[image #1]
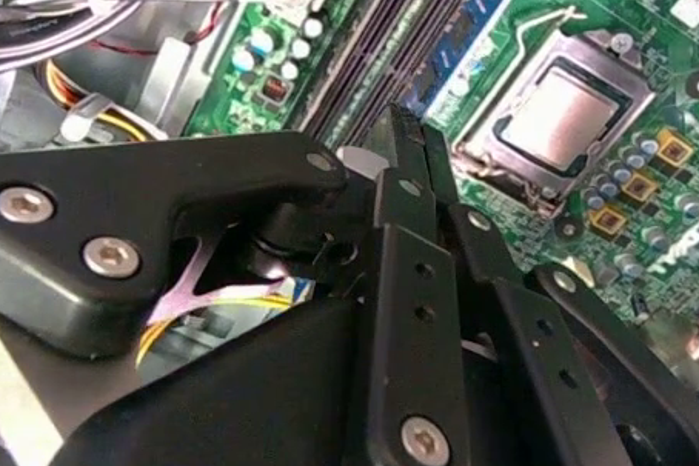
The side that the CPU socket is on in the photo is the right.
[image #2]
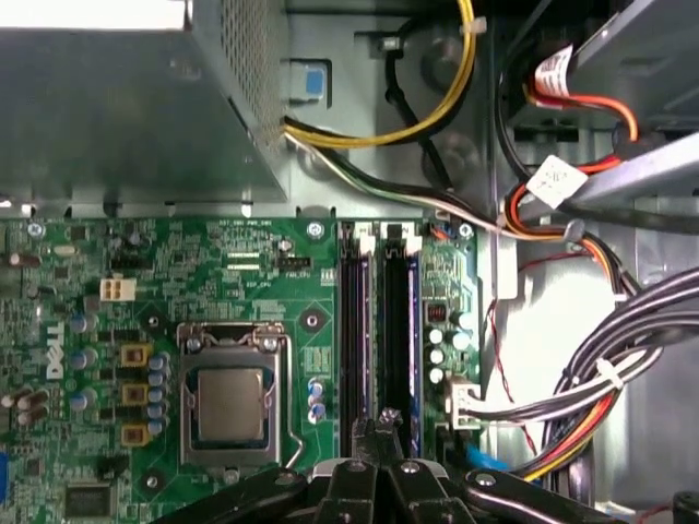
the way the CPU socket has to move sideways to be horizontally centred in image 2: right.
